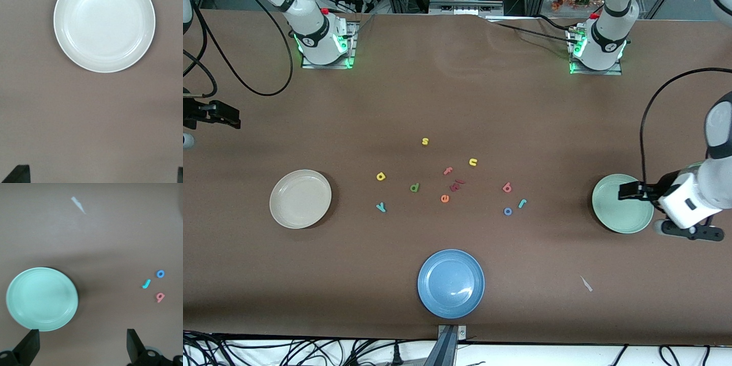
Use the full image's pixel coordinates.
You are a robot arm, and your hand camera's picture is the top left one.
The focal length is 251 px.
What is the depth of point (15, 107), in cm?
56.2
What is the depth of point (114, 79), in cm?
54.9
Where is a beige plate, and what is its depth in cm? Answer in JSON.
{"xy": [104, 21], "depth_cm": 50.7}
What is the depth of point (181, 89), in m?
0.561
